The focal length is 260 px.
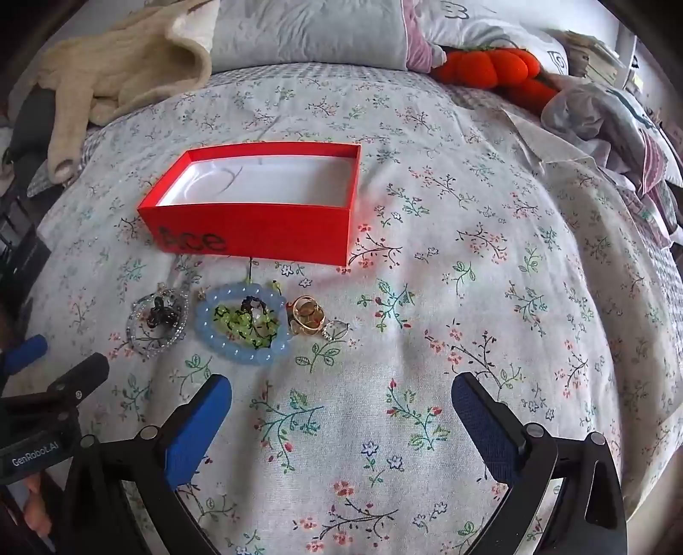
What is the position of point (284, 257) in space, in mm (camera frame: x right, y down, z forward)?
(-45, -33, 199)

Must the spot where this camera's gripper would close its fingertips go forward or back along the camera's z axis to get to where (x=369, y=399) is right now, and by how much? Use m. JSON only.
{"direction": "forward", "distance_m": 0.022}

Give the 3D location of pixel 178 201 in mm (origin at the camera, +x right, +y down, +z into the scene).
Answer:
(-148, -89, 192)

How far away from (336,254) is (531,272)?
0.617ft

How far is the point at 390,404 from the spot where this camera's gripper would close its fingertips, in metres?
0.04

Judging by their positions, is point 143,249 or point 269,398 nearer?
point 269,398

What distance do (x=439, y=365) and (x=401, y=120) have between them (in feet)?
1.30

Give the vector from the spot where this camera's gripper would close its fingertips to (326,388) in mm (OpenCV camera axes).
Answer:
(-11, 17, 24)

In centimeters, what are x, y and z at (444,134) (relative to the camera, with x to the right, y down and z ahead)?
(16.9, -27.6, 35.0)

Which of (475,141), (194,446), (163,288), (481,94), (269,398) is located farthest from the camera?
(481,94)

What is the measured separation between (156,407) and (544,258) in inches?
14.45

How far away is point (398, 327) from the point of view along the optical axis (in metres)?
0.18

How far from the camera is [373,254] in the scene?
211 millimetres

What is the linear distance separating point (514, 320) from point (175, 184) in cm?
32.4

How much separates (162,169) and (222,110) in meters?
0.19

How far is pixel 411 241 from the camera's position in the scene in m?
0.22

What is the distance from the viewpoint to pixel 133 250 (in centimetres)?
21.1

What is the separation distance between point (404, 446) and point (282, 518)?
85 mm

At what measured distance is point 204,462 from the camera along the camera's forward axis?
123 millimetres

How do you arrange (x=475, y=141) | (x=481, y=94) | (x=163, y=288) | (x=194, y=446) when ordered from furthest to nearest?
(x=481, y=94) > (x=475, y=141) > (x=163, y=288) > (x=194, y=446)

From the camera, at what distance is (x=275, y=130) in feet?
1.04

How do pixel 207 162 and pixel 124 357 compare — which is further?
pixel 207 162

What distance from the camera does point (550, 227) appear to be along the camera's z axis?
0.766 feet

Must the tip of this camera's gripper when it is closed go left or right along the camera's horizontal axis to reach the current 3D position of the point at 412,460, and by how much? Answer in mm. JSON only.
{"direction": "right", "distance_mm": 40}

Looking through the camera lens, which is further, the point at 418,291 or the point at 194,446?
the point at 418,291

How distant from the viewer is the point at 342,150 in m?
0.20

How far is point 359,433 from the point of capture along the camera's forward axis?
14.0cm
